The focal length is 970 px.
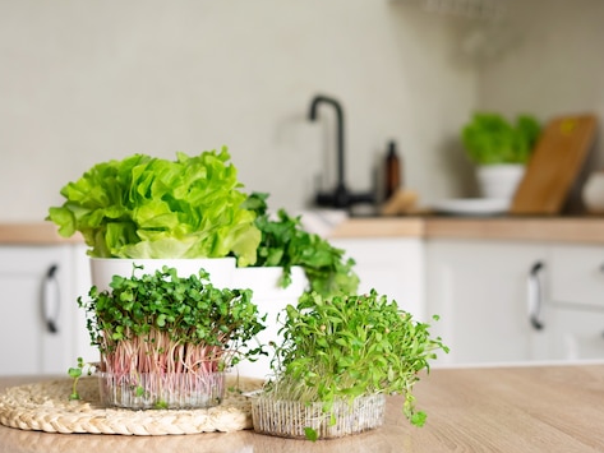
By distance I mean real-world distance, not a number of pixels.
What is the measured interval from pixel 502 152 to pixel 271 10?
3.05ft

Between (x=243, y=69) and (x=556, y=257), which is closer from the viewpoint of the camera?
(x=556, y=257)

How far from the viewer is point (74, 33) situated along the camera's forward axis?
3.02 m

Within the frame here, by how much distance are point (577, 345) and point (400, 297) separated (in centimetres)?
58

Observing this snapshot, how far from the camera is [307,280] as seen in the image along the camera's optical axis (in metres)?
1.06

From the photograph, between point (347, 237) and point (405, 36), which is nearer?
point (347, 237)

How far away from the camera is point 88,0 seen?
3041mm

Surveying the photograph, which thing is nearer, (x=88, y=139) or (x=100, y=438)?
(x=100, y=438)

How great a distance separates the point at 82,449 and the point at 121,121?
2.43 metres

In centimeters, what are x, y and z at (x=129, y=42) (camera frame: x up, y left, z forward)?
(59, 55, 310)

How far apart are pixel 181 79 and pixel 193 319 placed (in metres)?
2.48

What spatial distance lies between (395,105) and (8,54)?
1.40 meters

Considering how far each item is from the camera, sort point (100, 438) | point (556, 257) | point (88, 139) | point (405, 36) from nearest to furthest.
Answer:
point (100, 438), point (556, 257), point (88, 139), point (405, 36)

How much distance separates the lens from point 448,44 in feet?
12.2

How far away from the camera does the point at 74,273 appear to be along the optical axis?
2.43m

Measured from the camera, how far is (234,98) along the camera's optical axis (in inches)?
129

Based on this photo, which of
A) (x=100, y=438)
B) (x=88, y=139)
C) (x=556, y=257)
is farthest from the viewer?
(x=88, y=139)

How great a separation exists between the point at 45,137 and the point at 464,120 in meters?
1.62

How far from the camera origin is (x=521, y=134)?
332 centimetres

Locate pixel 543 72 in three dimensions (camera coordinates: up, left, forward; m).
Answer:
(0.55, -0.86, 3.44)

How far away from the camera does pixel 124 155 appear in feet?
10.2

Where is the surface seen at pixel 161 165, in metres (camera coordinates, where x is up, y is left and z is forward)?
(0.05, 0.12, 0.83)

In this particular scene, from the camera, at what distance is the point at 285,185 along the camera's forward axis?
3364 millimetres
